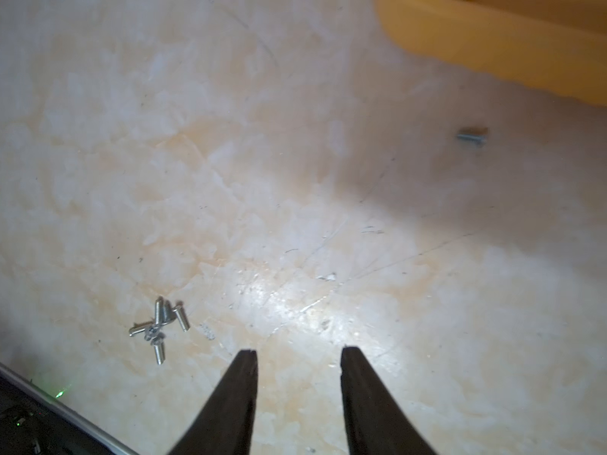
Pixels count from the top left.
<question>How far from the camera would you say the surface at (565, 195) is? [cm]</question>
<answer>It's roughly 16.4 cm from the lens.</answer>
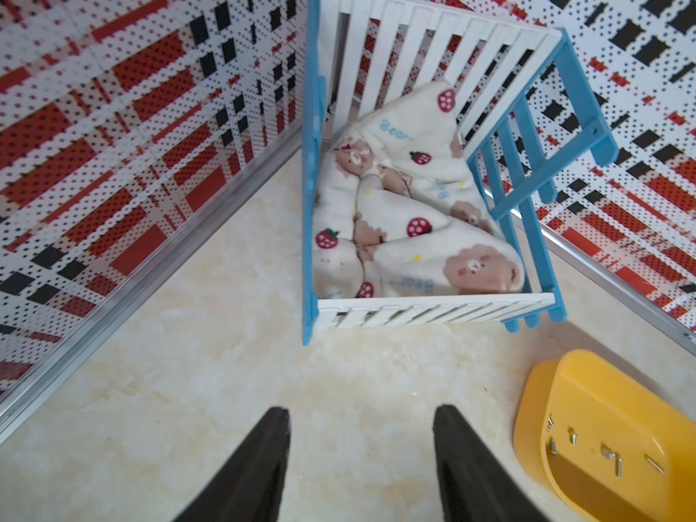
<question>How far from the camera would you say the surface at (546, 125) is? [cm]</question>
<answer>It's roughly 41.8 cm from the lens.</answer>
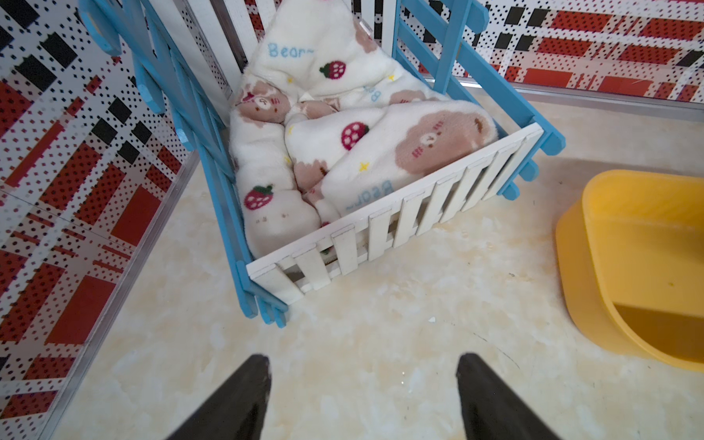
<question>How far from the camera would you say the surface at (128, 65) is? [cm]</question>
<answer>It's roughly 32.1 cm from the lens.</answer>
